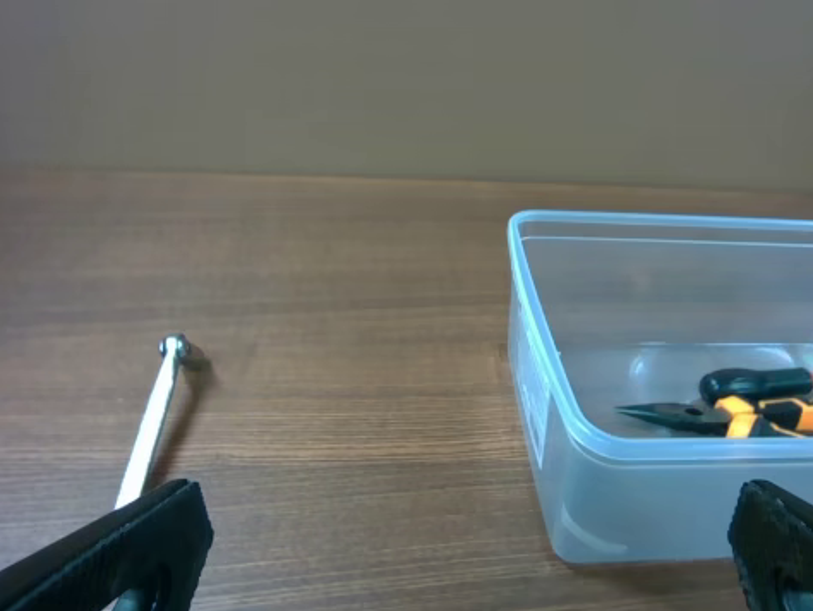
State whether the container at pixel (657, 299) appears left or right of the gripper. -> right
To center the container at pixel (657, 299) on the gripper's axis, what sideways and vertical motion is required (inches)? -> 4.8 right, then 3.3 down
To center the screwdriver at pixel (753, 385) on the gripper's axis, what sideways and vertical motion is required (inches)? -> 6.8 right, then 4.7 down
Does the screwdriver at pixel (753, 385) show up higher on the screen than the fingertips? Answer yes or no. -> Yes
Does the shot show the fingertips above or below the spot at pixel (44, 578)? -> Above
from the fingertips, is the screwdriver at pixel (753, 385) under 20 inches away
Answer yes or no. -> Yes
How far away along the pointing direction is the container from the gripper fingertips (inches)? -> 10.5
